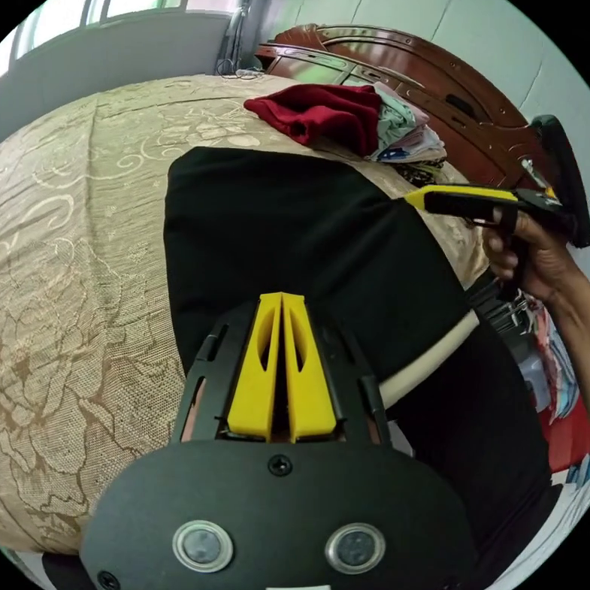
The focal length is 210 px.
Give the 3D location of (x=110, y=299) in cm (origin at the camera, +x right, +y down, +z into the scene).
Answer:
(-16.5, 0.3, 14.6)

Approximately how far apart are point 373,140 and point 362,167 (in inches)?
5.50

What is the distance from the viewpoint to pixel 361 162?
509 millimetres

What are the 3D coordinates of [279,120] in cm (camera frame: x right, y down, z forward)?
(-3.2, -46.7, 45.7)

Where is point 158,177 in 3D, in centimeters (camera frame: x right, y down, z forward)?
(-21.1, -18.7, 26.1)

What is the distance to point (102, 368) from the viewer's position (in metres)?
0.116

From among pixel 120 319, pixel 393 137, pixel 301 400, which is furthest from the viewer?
pixel 393 137

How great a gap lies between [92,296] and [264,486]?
0.683 feet

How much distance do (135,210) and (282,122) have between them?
454 mm

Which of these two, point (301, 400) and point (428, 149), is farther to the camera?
point (428, 149)

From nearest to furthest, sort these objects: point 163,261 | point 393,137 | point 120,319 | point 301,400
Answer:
point 301,400
point 120,319
point 163,261
point 393,137

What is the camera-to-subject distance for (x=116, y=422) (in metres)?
0.103

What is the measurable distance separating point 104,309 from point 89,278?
0.140 ft

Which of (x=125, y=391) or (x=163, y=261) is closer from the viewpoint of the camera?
(x=125, y=391)

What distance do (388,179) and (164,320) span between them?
1.986 ft

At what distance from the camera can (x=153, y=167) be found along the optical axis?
27.1 cm

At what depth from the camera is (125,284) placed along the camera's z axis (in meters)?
0.161

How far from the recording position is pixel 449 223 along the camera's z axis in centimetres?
47.1

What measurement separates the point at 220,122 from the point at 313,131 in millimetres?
247

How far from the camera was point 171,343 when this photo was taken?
150 millimetres

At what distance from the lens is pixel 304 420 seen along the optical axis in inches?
2.44

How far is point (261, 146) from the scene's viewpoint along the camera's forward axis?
0.389 metres

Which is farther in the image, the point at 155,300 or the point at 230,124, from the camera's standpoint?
the point at 230,124
